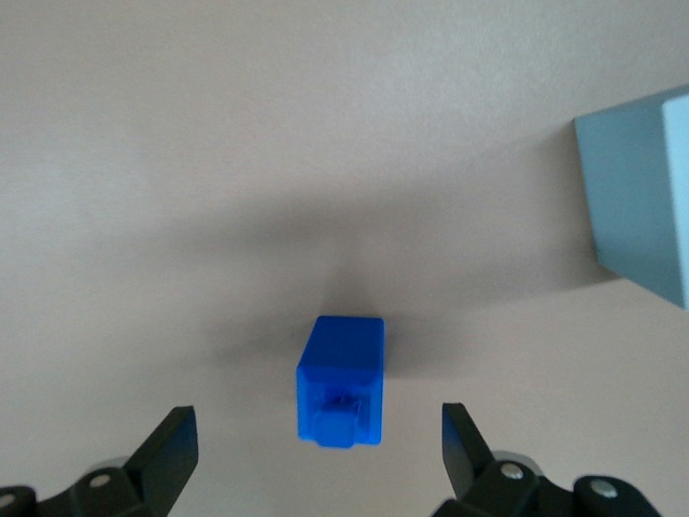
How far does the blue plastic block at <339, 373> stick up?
About 85 mm.
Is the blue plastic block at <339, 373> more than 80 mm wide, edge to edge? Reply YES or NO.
NO.
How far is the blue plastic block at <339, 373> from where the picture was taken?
About 211 mm.
